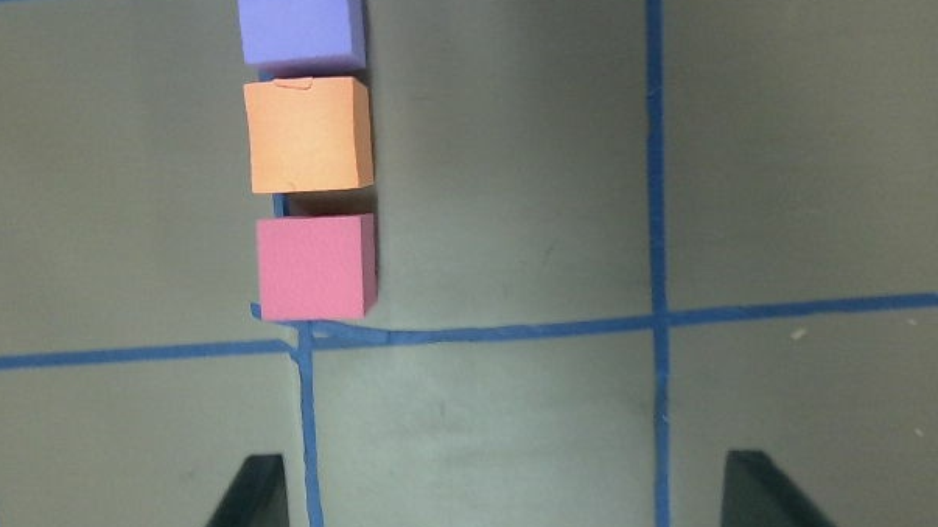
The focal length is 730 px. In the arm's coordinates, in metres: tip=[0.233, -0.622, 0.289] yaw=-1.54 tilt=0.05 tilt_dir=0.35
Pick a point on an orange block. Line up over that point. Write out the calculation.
Orange block: at (310, 123)
Spot straight below the gripper: (489, 267)
Error right in the image ≈ -0.095 m
Error up in the image ≈ 0.088 m
Image right, in the arm's axes = (cos(yaw), sin(yaw)) = (cos(-1.54), sin(-1.54)) = (0.031, -1.000)
Image up, in the arm's axes = (-sin(yaw), cos(yaw)) = (1.000, 0.031)
Move = error right * image right + error up * image up = -0.095 * (0.031, -1.000) + 0.088 * (1.000, 0.031) = (0.085, 0.098) m
Target = tip + move = (0.233, -0.622) + (0.085, 0.098) = (0.318, -0.524) m
Length of the move = sqrt(0.085^2 + 0.098^2) = 0.130 m
Lined up already (within 0.02 m)? 0.130 >= 0.02, so no
